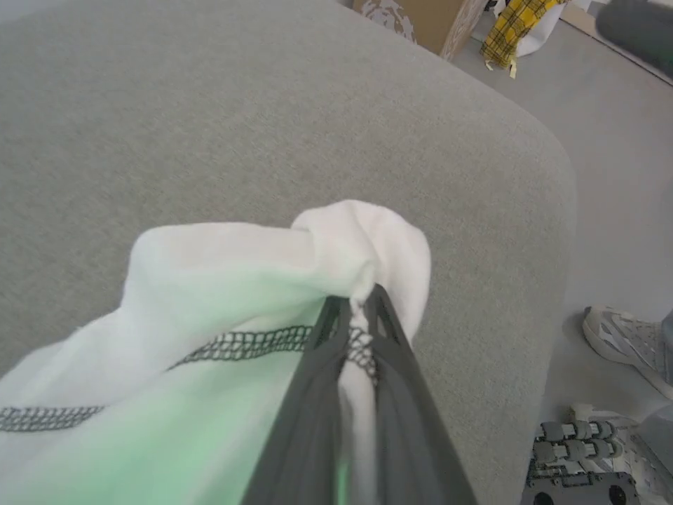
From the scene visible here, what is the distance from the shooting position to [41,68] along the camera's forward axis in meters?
0.214

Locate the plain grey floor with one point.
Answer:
(637,153)

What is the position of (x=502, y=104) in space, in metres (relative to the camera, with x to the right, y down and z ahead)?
(0.158, -0.142, 0.313)

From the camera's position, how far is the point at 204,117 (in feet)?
0.705

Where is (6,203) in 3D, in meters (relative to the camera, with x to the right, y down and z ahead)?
(-0.152, -0.022, 0.165)

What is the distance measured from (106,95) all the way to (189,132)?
0.181 feet

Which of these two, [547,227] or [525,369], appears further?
[547,227]

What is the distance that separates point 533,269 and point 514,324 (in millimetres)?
49

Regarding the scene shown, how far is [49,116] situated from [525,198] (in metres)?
0.311

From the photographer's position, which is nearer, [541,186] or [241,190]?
[241,190]

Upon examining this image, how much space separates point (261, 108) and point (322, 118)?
1.60 inches

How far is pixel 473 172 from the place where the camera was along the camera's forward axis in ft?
0.831

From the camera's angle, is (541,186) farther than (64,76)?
Yes

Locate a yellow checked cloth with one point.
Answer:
(512, 27)

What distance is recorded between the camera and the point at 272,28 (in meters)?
0.288

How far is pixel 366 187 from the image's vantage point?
21.7 centimetres

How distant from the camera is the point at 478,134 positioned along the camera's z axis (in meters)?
0.278

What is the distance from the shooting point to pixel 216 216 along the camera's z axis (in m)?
0.182

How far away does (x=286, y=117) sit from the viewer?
9.08 inches
